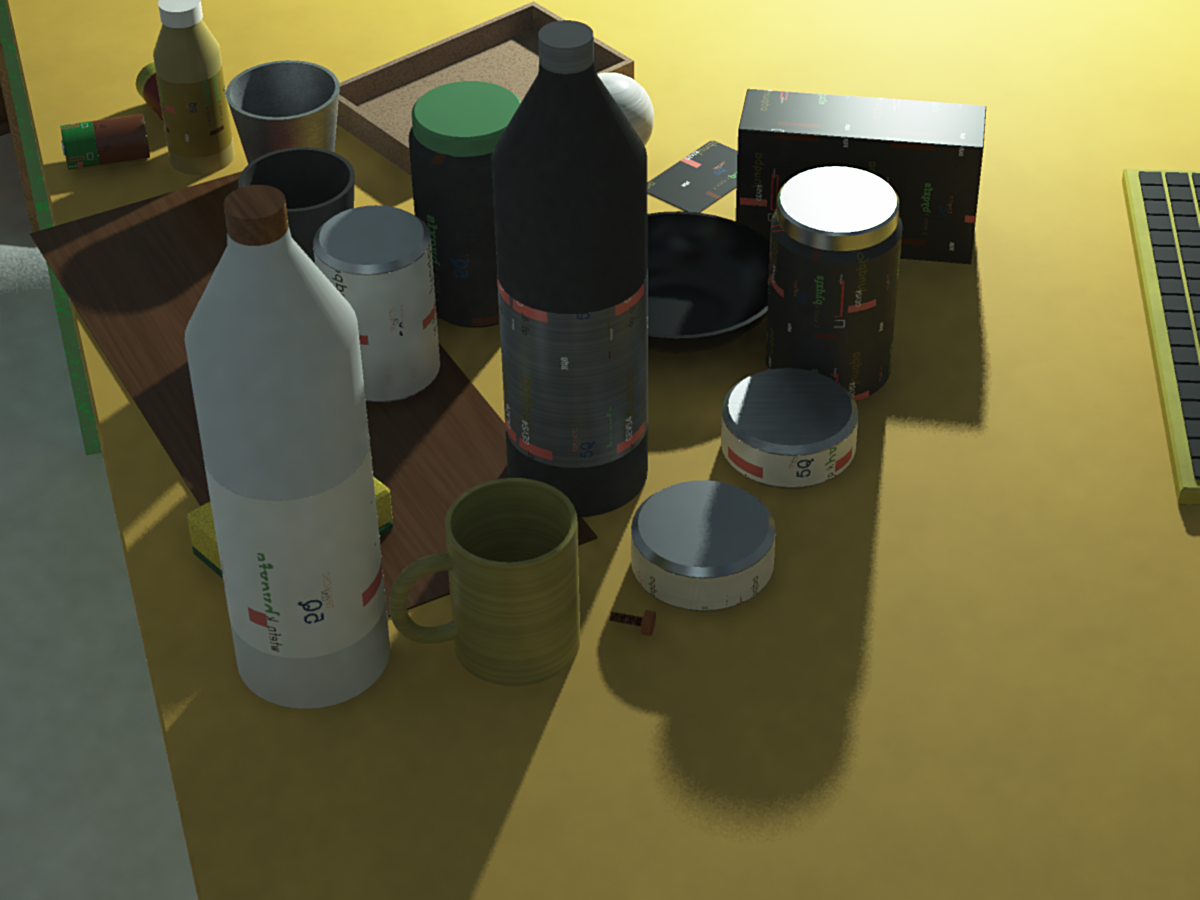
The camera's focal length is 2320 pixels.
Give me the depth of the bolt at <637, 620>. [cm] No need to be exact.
approximately 134 centimeters
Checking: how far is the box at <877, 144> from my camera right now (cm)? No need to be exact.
approximately 157 centimeters
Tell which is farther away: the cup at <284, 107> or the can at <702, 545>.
the cup
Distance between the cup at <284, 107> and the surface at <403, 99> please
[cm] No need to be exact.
approximately 12 centimeters
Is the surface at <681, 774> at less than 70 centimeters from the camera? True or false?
false
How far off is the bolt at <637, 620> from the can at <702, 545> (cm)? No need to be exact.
approximately 6 centimeters
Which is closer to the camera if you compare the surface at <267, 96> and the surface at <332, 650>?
the surface at <332, 650>
